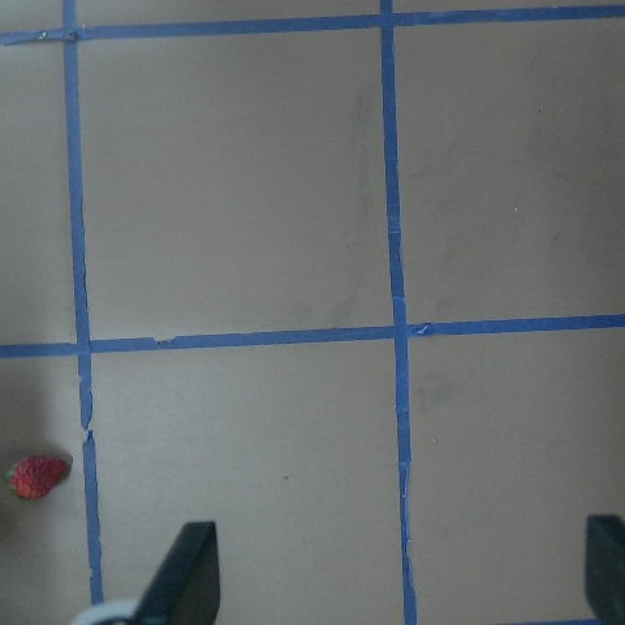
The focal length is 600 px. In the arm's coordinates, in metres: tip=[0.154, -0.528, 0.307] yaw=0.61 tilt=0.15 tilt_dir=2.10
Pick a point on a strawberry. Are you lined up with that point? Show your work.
Strawberry: at (35, 474)
Where the gripper would land: (368, 409)
Offset right in the picture ≈ -0.244 m
Offset up in the picture ≈ -0.040 m
Picture right, in the arm's axes = (cos(yaw), sin(yaw)) = (cos(0.61), sin(0.61)) = (0.820, 0.573)
Picture up, in the arm's axes = (-sin(yaw), cos(yaw)) = (-0.573, 0.820)
Move = offset right · picture right + offset up · picture up = -0.244 · (0.820, 0.573) + (-0.040) · (-0.573, 0.820) = (-0.177, -0.173) m
Target = tip + move = (0.154, -0.528) + (-0.177, -0.173) = (-0.023, -0.701) m
Distance to move = √((-0.177)² + (-0.173)²) = 0.248 m
Lined up (within 0.02 m)? 0.248 ≥ 0.02, so no
